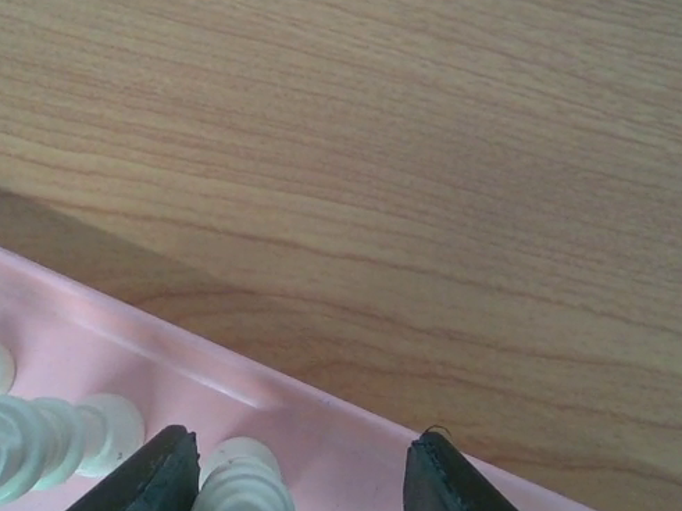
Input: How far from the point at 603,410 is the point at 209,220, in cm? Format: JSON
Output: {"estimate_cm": 10.3}
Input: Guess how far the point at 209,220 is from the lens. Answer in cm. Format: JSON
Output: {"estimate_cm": 13.7}
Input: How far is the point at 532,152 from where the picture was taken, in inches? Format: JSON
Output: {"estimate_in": 5.5}
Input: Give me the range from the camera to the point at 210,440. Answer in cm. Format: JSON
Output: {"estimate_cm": 12.0}
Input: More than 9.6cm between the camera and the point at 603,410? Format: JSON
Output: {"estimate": true}
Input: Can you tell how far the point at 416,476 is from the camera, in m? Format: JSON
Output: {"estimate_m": 0.093}
